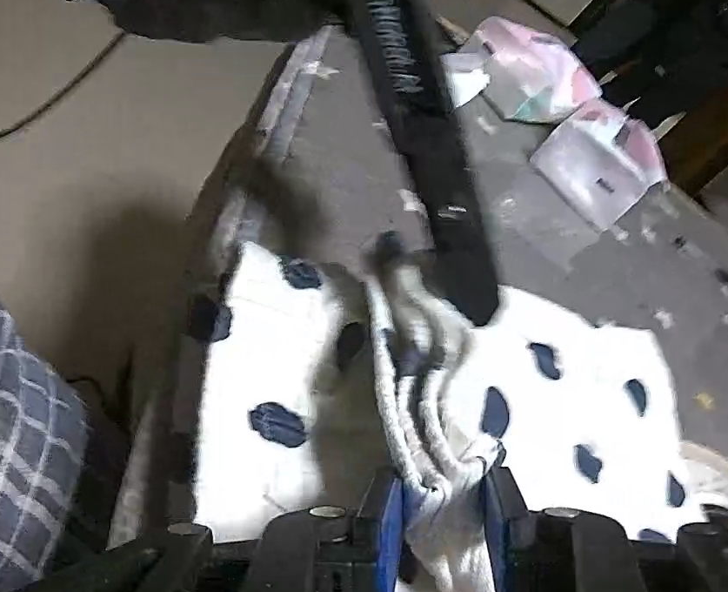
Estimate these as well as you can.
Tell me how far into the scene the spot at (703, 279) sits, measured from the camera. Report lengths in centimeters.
59.1 cm
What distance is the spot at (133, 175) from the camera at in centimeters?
120.6 cm
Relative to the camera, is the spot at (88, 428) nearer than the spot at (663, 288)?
yes
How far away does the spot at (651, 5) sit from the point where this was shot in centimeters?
246.0 cm
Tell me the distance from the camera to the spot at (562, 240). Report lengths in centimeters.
45.2 cm
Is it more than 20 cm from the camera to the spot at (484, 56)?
yes
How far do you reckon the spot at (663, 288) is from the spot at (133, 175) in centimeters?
102.3 cm
